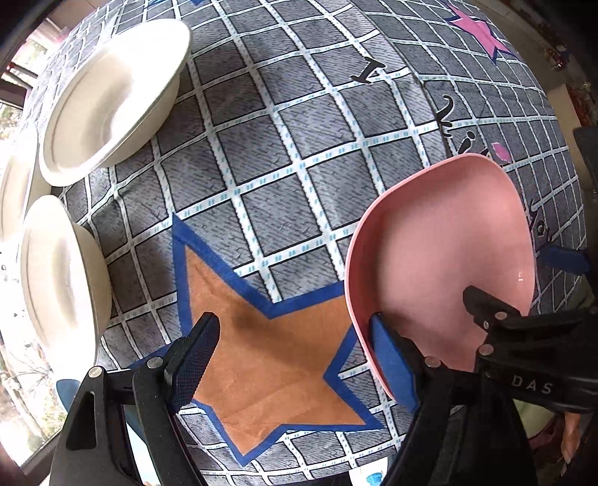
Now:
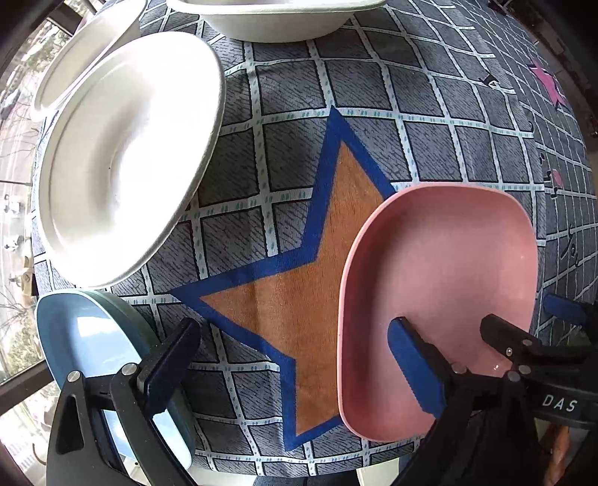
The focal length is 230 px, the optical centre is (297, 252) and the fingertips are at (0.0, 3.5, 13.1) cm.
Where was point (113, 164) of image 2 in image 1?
[68, 282]
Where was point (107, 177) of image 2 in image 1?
[68, 292]
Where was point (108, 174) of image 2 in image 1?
[67, 290]
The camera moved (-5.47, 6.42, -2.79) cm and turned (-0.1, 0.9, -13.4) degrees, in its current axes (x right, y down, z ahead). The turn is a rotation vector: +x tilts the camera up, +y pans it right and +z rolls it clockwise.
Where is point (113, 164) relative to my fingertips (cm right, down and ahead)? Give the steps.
Same point in image 1: (68, 282)
Lens distortion: too large to triangulate
Estimated depth ≈ 14.5 cm
Right of the camera ≈ -16.5 cm
Down from the camera ≈ -7.9 cm
Offset = (right, down, depth) - fingertips = (-16.5, -7.9, 14.5) - (0.0, 3.5, 13.1) = (-16.5, -11.4, 1.4) cm
Between the fingers? no
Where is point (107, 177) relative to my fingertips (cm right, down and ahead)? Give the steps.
Same point in image 1: (68, 292)
Lens distortion: too large to triangulate
Estimated depth ≈ 14.5 cm
Right of the camera ≈ -17.1 cm
Down from the camera ≈ -6.8 cm
Offset = (right, down, depth) - fingertips = (-17.1, -6.8, 14.5) - (0.0, 3.5, 13.1) = (-17.1, -10.3, 1.4) cm
Between the fingers? no
